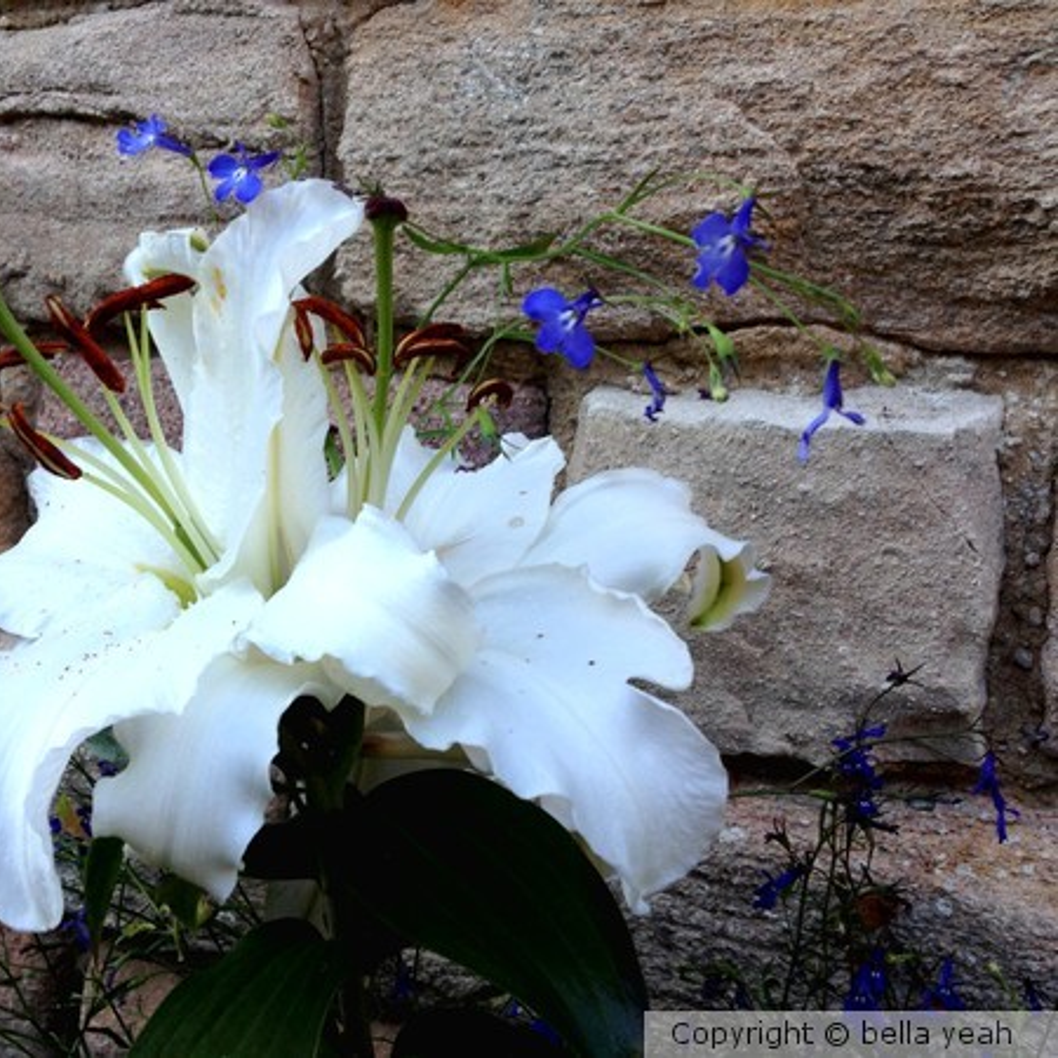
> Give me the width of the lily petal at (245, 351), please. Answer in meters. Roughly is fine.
The lily petal at (245, 351): about 0.04 meters.
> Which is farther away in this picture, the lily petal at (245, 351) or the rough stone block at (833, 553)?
My answer is the rough stone block.
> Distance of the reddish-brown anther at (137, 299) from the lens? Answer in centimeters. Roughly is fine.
Its depth is about 63 centimeters.
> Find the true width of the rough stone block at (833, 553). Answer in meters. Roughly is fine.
That'd be about 0.17 meters.
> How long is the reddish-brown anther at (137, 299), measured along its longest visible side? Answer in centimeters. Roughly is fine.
I'd put the reddish-brown anther at (137, 299) at 3 centimeters.
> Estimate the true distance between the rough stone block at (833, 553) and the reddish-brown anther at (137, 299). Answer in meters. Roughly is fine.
It's about 0.29 meters.
